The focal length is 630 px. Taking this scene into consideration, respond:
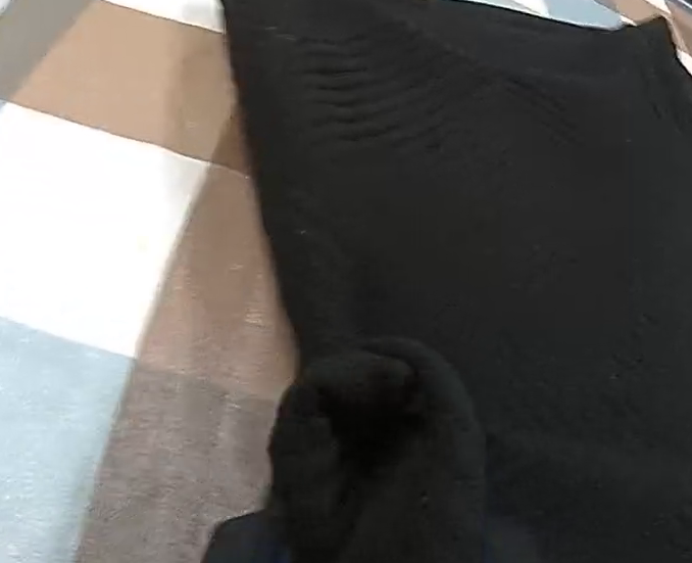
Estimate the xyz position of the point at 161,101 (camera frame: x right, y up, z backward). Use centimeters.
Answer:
(-6.5, 6.3, -21.0)

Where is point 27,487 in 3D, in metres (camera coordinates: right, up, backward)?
(-0.075, -0.047, -0.129)

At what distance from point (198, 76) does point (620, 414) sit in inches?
7.45

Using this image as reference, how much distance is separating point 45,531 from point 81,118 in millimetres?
132

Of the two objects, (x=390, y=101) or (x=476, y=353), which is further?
(x=390, y=101)

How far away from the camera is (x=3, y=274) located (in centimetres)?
15.6

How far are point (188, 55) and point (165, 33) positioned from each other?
0.02m

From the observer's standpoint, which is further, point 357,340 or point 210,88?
point 210,88

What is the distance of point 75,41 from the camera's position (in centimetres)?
21.4

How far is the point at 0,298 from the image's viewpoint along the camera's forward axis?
0.15 metres

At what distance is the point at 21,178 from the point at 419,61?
0.16 m

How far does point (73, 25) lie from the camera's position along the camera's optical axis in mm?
219

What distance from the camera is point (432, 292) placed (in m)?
0.19

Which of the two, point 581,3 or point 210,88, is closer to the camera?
point 210,88

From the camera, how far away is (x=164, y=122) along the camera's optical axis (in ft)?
0.67

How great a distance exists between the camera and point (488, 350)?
185 mm

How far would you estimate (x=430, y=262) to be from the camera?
0.642ft

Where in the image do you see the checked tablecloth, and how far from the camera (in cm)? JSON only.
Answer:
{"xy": [52, 198], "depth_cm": 17.4}
